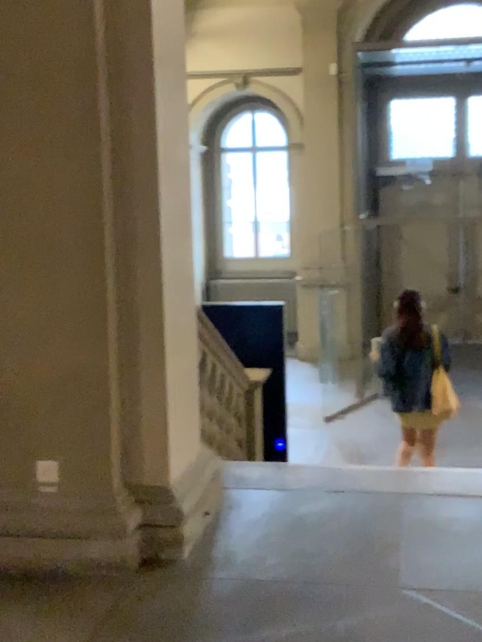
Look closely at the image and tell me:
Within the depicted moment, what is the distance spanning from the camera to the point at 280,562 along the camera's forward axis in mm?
3669

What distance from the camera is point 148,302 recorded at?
3.68 m

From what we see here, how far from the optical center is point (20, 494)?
3.75 m

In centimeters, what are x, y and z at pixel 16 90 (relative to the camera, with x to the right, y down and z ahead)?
(-87, -90, 352)

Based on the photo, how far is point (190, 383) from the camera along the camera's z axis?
3.93 meters

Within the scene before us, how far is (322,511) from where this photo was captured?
422 cm

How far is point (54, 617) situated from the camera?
10.8ft

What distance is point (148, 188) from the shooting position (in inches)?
142

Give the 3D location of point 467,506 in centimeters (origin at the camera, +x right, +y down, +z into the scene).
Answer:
(105, 86, 424)

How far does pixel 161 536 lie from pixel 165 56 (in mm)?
1925

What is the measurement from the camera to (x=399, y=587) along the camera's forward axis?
340 centimetres

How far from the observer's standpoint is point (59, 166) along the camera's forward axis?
3.53 meters

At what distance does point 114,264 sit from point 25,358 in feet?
1.73

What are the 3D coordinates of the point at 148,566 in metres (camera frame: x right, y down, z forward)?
(-0.36, 0.97, 3.67)
